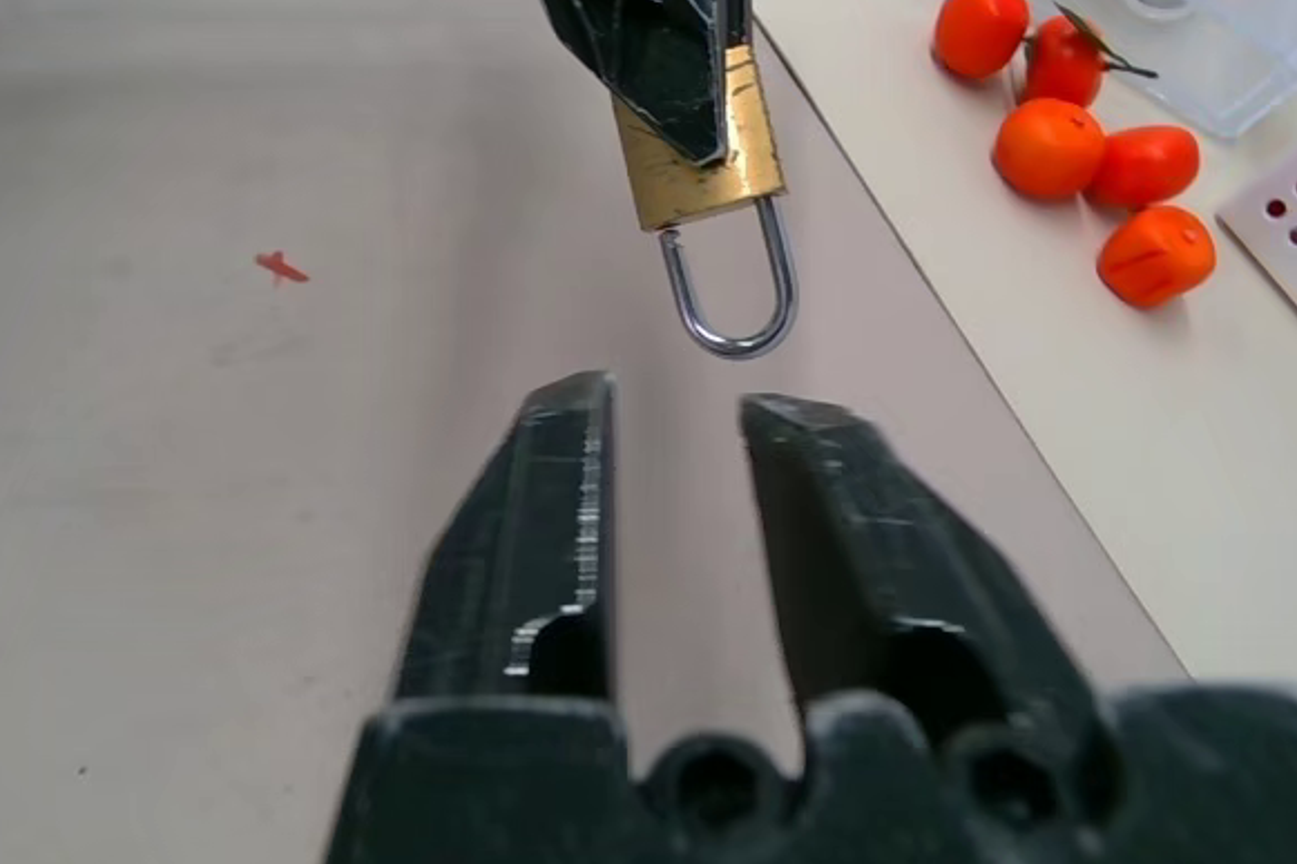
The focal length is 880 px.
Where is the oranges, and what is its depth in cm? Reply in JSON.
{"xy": [1052, 141], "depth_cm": 34.8}
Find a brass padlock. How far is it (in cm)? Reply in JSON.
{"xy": [695, 199], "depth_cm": 13.0}
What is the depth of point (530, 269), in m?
0.269
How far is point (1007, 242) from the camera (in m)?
0.345
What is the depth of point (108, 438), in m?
0.208
